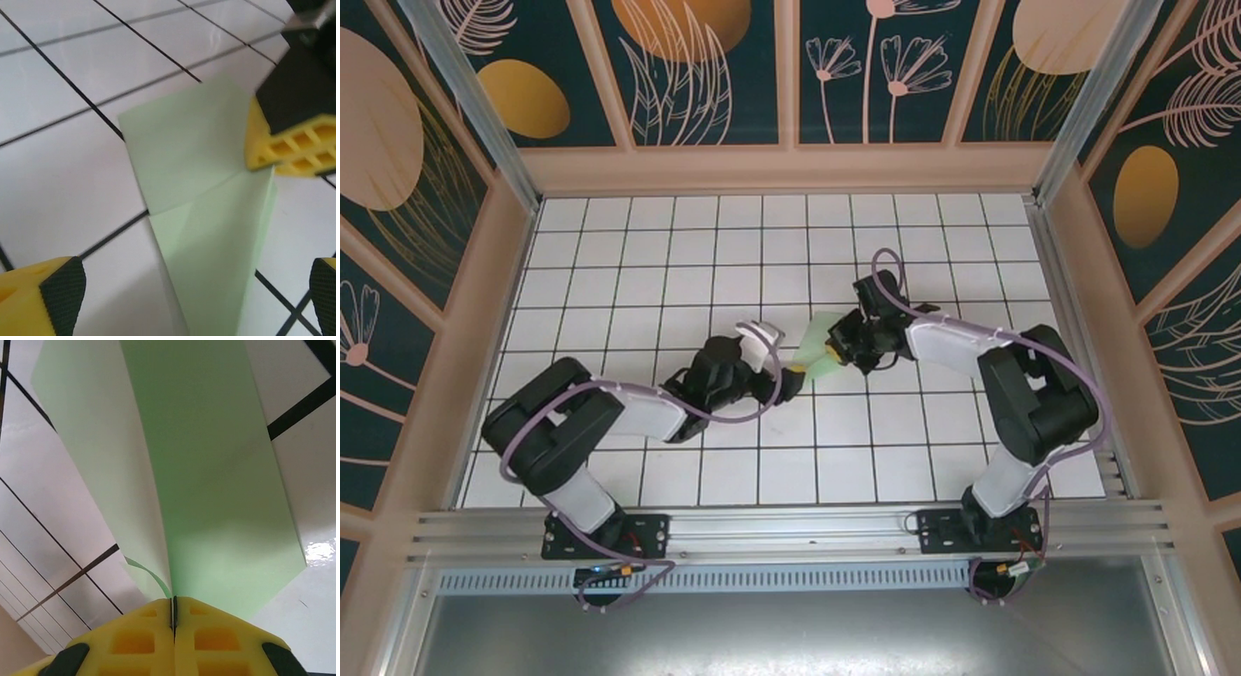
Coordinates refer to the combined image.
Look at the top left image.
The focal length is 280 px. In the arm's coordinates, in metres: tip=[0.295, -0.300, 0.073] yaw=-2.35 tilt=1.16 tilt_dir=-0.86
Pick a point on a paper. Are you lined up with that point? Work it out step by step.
Paper: at (201, 202)
Spot straight below the gripper: (174, 312)
Error right in the image ≈ 0.015 m
Error up in the image ≈ 0.066 m
Image right, in the arm's axes = (cos(yaw), sin(yaw)) = (cos(-2.35), sin(-2.35)) = (-0.703, -0.711)
Image up, in the arm's axes = (-sin(yaw), cos(yaw)) = (0.711, -0.703)
Move = error right * image right + error up * image up = 0.015 * (-0.703, -0.711) + 0.066 * (0.711, -0.703) = (0.036, -0.057) m
Goal = tip + move = (0.295, -0.300) + (0.036, -0.057) = (0.331, -0.357) m
Distance to move = sqrt(0.036^2 + (-0.057)^2) = 0.067 m
Lined up (within 0.02 m)? 0.067 >= 0.02, so no
